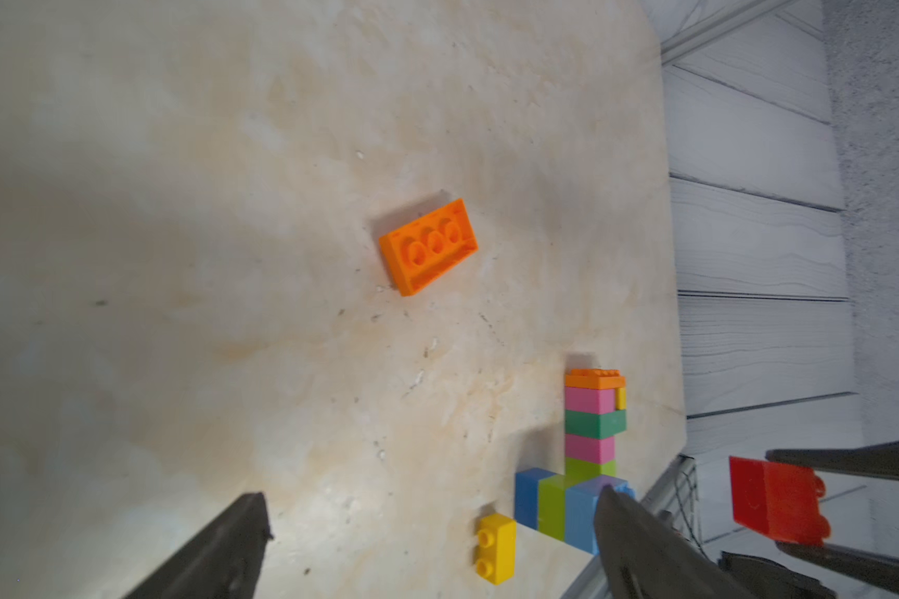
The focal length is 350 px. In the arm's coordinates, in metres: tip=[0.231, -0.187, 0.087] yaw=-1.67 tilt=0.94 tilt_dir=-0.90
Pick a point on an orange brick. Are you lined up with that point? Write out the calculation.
Orange brick: pixel (434, 242)
Where the gripper would land if it went straight down: (300, 450)
Gap right in the image: about 0.067 m
Gap up in the image: about 0.096 m
Image right, in the arm's axes = (cos(yaw), sin(yaw)) = (cos(-1.67), sin(-1.67)) = (-0.099, -0.995)
Image up, in the arm's axes = (-sin(yaw), cos(yaw)) = (0.995, -0.099)
Move = gap right * image right + gap up * image up = 0.067 * (-0.099, -0.995) + 0.096 * (0.995, -0.099) = (0.089, -0.076) m
Goal = tip + move = (0.231, -0.187) + (0.089, -0.076) = (0.320, -0.263) m
Length of the move = sqrt(0.089^2 + (-0.076)^2) = 0.117 m
Lined up (within 0.02 m)? 0.117 >= 0.02, so no
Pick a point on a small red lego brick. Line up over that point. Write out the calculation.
Small red lego brick: pixel (778, 491)
Where the gripper would land if it went straight down: (300, 450)
Gap right in the image: about 0.160 m
Gap up in the image: about -0.020 m
Image right, in the arm's axes = (cos(yaw), sin(yaw)) = (cos(-1.67), sin(-1.67)) = (-0.099, -0.995)
Image up, in the arm's axes = (-sin(yaw), cos(yaw)) = (0.995, -0.099)
Move = gap right * image right + gap up * image up = 0.160 * (-0.099, -0.995) + (-0.020) * (0.995, -0.099) = (-0.036, -0.157) m
Goal = tip + move = (0.231, -0.187) + (-0.036, -0.157) = (0.195, -0.344) m
Length of the move = sqrt((-0.036)^2 + (-0.157)^2) = 0.161 m
Lined up before the move (within 0.02 m)? 0.161 >= 0.02, so no
